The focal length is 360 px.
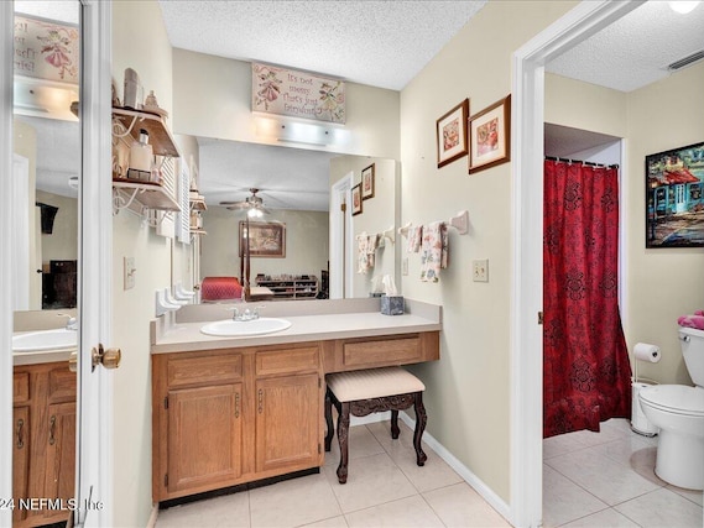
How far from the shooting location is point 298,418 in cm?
192

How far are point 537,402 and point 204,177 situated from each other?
2.24 m

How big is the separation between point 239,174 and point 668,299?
295 cm

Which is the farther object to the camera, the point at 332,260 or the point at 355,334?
the point at 332,260

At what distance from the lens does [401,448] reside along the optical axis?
7.53 ft

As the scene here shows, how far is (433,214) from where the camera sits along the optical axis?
2.26m

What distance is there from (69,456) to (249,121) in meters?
2.00

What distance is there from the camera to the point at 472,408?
1899mm

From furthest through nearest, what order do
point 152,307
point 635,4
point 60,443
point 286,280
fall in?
point 286,280
point 152,307
point 635,4
point 60,443

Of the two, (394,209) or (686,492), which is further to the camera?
(394,209)

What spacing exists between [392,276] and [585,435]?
1698 mm

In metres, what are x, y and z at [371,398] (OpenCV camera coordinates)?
(0.11, 0.74, 1.98)

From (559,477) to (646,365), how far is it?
3.81ft

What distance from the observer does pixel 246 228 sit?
7.90 ft

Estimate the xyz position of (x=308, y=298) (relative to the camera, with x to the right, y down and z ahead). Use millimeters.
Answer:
(-296, 240, 2507)

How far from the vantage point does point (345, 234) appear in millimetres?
2630

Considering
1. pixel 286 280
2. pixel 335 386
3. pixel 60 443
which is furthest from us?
pixel 286 280

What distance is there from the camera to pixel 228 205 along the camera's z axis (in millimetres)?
2393

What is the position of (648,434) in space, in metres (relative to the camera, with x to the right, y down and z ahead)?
(1.98, 1.14, 2.33)

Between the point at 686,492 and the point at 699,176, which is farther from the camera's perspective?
the point at 699,176

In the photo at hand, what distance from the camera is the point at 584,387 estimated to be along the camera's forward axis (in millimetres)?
2435

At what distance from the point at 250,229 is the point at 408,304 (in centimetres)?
120

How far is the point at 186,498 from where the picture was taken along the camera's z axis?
182 cm
